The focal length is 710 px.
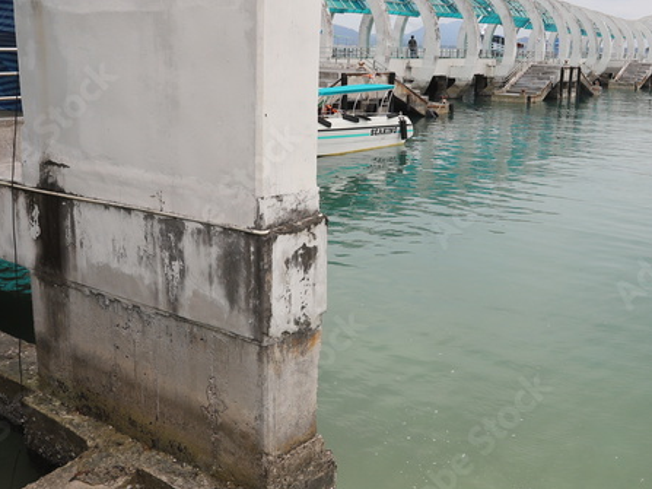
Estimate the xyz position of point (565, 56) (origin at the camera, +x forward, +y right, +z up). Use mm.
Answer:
(51938, 18056, 14246)

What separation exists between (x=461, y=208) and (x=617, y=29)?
58.4 m

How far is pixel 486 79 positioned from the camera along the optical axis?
45.5 m

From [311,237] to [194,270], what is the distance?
82cm

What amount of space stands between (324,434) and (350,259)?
614cm

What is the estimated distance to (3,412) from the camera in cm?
706

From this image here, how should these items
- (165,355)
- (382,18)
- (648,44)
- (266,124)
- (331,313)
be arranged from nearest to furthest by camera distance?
(266,124)
(165,355)
(331,313)
(382,18)
(648,44)

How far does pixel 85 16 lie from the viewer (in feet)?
16.8

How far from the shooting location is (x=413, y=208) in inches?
684

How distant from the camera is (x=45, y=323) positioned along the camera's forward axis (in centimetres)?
609

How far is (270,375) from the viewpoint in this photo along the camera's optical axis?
4.64m

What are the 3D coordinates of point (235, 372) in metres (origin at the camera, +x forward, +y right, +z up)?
(4.79, -0.60, -0.84)

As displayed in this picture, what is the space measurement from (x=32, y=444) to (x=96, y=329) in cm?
144

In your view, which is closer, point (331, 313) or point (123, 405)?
point (123, 405)

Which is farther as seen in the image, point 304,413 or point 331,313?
point 331,313

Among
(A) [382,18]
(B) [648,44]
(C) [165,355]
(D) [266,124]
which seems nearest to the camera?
(D) [266,124]

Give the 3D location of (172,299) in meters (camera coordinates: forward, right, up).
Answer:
(4.99, -1.06, -0.37)

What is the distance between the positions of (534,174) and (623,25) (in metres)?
57.7

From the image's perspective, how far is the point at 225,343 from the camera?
15.7 ft

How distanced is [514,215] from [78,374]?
1233 cm

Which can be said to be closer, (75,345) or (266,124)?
(266,124)

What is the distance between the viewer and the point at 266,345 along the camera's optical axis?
4.54m

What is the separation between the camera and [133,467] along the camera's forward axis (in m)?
5.33
